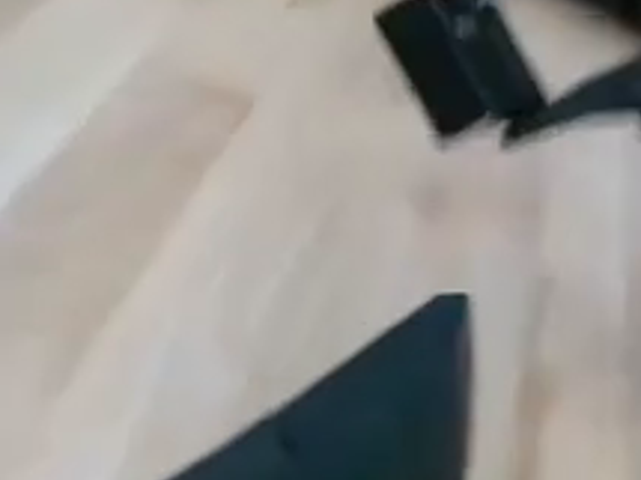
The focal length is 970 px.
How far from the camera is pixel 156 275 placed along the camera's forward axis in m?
0.343

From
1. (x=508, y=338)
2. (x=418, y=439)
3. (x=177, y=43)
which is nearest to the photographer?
(x=418, y=439)

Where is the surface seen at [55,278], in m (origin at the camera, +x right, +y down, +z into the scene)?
(-0.078, 0.011, 0.328)

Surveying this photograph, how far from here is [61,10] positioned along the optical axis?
430mm

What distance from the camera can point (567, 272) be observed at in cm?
42.3

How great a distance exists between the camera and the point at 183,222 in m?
0.366

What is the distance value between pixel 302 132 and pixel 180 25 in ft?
0.255

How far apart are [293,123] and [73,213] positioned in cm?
11.3

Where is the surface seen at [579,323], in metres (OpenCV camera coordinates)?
(0.109, 0.036, 0.402)

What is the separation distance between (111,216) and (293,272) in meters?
0.064

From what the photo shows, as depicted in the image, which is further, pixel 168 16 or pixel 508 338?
pixel 168 16

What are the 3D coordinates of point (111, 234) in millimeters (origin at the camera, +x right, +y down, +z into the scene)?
(-67, -3, 350)

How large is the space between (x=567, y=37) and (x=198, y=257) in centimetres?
34.6

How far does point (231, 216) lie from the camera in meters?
0.376

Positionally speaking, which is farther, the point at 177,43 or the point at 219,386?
the point at 177,43

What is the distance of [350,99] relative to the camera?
18.11 inches

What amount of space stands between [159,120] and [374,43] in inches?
5.77

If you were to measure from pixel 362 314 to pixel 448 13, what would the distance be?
0.514ft

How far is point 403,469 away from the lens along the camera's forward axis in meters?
0.079

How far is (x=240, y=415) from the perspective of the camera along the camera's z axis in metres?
0.314

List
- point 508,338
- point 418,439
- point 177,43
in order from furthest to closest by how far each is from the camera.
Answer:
point 177,43 > point 508,338 > point 418,439

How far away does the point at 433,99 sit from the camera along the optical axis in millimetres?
228
